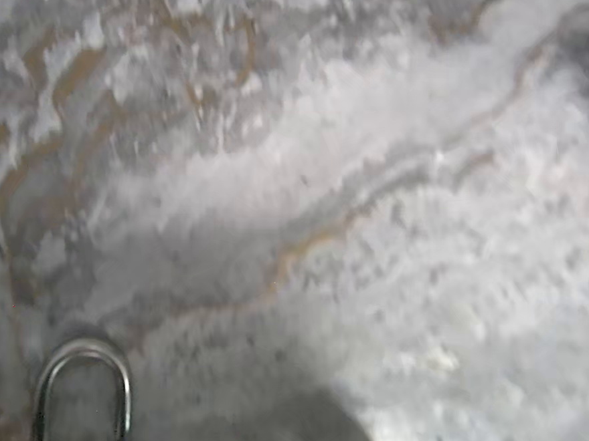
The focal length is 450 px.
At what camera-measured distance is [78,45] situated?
0.085 m

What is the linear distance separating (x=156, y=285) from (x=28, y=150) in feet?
0.123

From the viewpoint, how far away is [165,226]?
0.091m

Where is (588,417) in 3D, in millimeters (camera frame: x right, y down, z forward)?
(60, 41, 118)

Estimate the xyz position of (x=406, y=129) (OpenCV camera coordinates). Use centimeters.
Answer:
(2.1, -1.7, 10.6)

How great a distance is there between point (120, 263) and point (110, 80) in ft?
0.116

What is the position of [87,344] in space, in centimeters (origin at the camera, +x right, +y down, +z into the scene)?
(-4.3, 2.4, 8.5)

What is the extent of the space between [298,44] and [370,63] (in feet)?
0.050

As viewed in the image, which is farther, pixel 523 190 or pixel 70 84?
pixel 523 190

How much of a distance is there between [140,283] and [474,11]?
0.086 metres

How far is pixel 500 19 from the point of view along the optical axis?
111mm

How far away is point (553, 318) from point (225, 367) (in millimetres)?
71

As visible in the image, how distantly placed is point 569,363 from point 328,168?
0.066m

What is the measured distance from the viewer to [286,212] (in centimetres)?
9.8

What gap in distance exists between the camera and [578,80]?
11.6cm

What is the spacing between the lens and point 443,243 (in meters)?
0.108

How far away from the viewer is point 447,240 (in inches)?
4.27

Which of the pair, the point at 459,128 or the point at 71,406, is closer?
the point at 71,406

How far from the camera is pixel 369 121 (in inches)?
4.07

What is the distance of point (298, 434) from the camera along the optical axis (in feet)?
0.325

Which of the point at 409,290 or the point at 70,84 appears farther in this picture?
the point at 409,290
